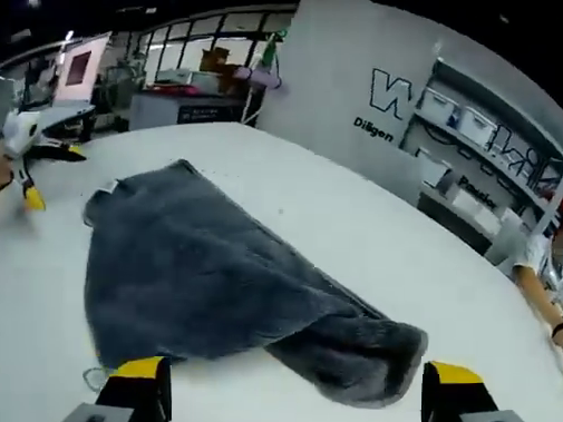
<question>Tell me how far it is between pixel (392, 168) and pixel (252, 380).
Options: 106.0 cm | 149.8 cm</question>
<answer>149.8 cm</answer>
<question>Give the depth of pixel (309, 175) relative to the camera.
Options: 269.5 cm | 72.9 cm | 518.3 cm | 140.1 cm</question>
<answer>72.9 cm</answer>
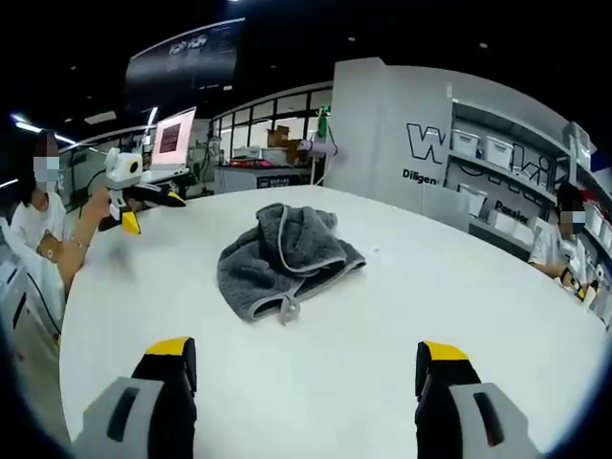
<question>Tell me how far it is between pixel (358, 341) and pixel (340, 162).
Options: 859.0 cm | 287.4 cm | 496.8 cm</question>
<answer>287.4 cm</answer>
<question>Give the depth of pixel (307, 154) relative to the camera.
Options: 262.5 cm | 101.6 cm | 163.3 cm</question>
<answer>262.5 cm</answer>
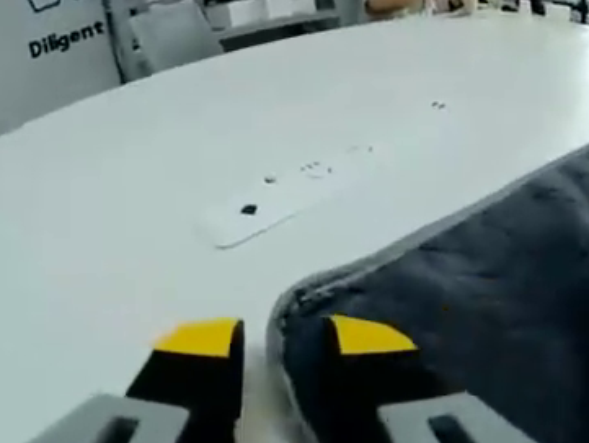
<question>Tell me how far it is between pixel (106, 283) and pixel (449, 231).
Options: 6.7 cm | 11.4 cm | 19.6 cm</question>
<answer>19.6 cm</answer>
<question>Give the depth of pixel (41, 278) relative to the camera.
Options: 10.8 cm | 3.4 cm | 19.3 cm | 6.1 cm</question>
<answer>19.3 cm</answer>
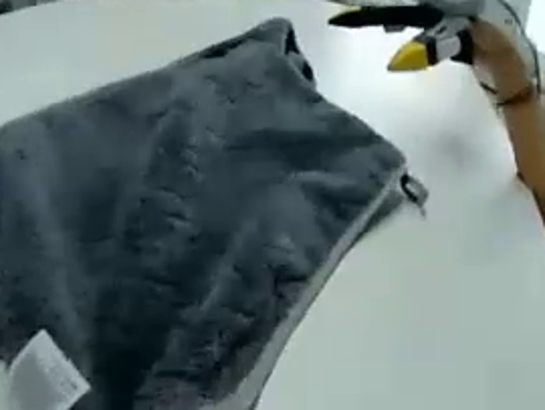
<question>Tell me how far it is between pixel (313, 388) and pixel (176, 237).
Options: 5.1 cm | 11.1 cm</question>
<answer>11.1 cm</answer>
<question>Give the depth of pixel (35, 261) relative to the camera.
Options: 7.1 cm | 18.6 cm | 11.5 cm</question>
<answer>18.6 cm</answer>
